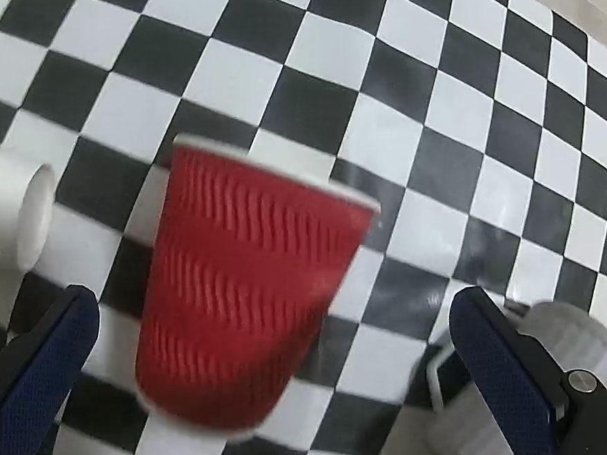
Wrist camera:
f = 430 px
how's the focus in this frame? Soft and slightly blurry
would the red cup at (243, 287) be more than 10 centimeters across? nope
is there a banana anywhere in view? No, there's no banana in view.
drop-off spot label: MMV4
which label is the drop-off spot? The drop-off spot is labelled MMV4.
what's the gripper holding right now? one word Nothing
